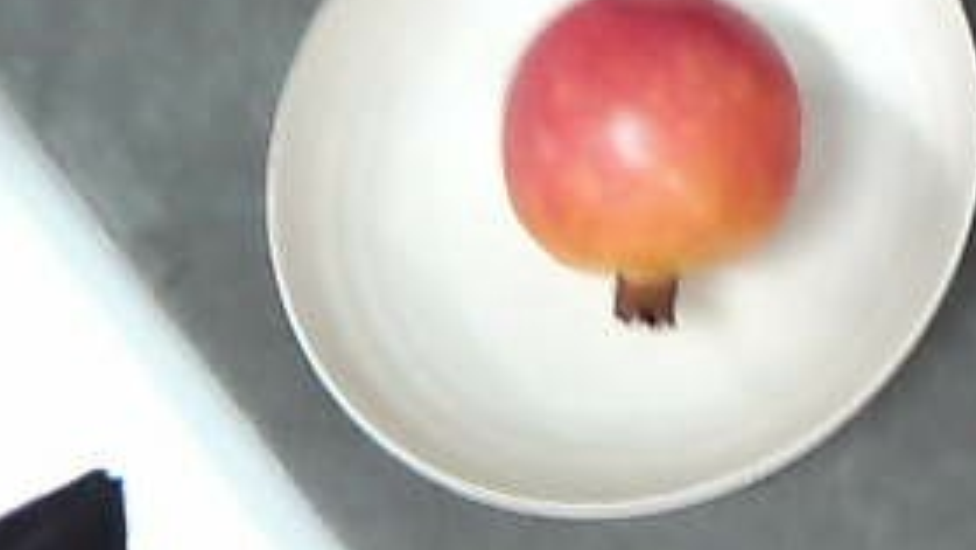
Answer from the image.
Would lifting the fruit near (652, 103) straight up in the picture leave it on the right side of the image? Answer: Yes
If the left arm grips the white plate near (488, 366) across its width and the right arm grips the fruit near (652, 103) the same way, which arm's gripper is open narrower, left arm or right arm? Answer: Right arm
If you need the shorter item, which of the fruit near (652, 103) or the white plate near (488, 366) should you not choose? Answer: The white plate
